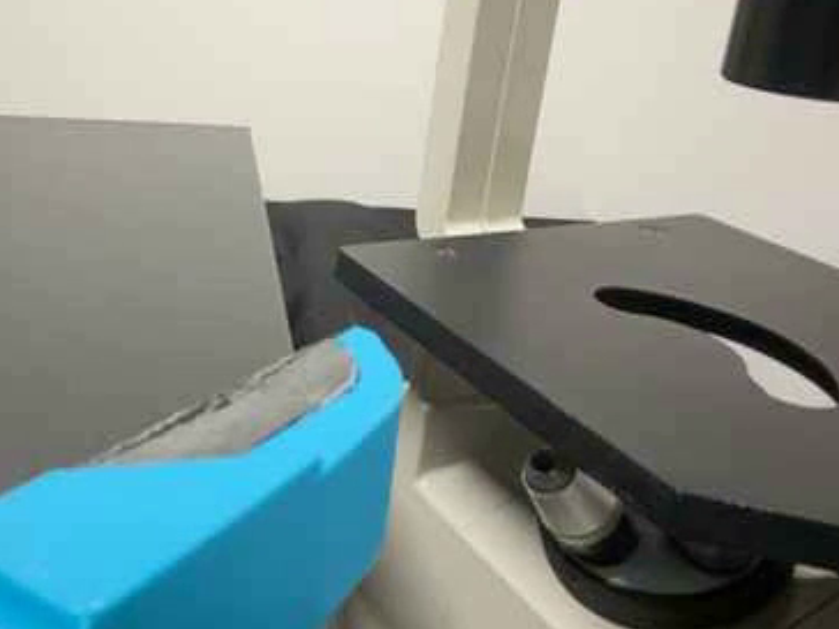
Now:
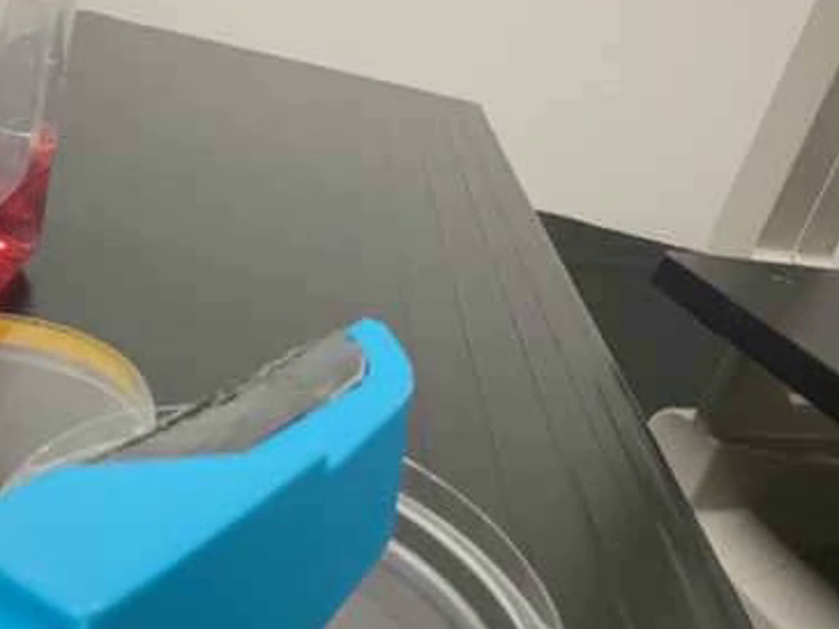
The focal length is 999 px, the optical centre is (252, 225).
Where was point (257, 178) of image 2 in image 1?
out of view
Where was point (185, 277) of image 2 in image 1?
out of view
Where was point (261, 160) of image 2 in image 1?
out of view
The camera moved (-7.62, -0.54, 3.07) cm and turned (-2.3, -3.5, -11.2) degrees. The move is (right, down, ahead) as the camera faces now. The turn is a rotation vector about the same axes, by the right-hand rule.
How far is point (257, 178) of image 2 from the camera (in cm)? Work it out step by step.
Same point in image 1: out of view, so can't triangulate
Depth by eye ≈ 32.4 cm
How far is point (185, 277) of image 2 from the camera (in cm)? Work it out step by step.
Same point in image 1: out of view, so can't triangulate
Depth by eye ≈ 25.2 cm
